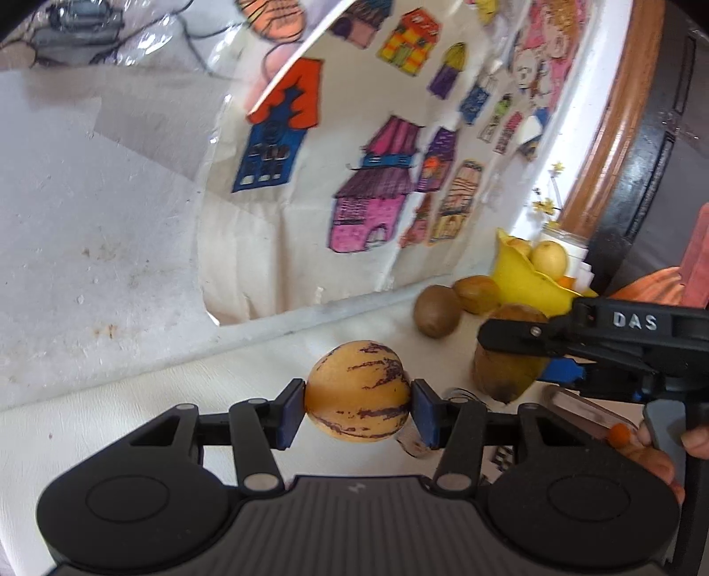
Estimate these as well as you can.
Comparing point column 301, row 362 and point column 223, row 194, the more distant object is point column 301, row 362.
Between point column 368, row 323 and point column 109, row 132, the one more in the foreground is point column 109, row 132.
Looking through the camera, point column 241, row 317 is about 0.180 m away.
